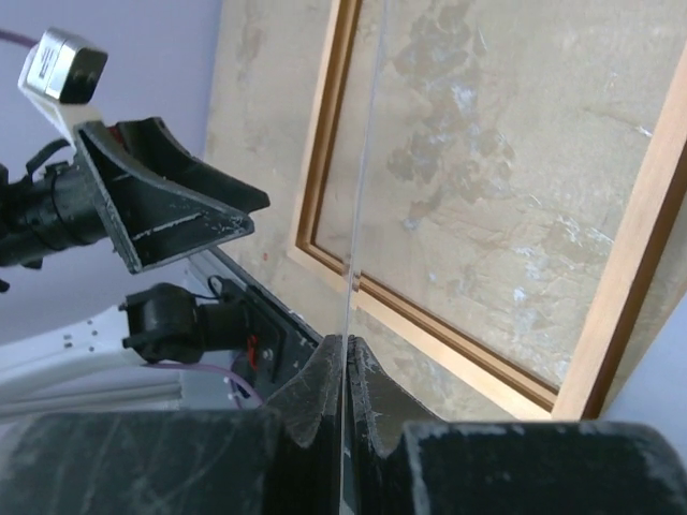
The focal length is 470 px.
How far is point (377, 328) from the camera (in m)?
0.406
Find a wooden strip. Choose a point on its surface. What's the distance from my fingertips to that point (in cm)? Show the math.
Where the fingertips would meet: pixel (346, 346), depth ≈ 14.8 cm
Wooden strip: pixel (652, 235), depth ≈ 21.4 cm
Ahead = object depth - fingertip depth = 21.4 - 14.8 = 6.6 cm
Right of the fingertips ≈ 14.1 cm
Down from the fingertips ≈ -3.9 cm
Straight-line distance = sqrt(ahead^2 + right^2 + down^2) = sqrt(6.6^2 + 14.1^2 + (-3.9)^2) = 16.0 cm
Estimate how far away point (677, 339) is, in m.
0.216
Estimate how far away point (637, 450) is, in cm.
3.2
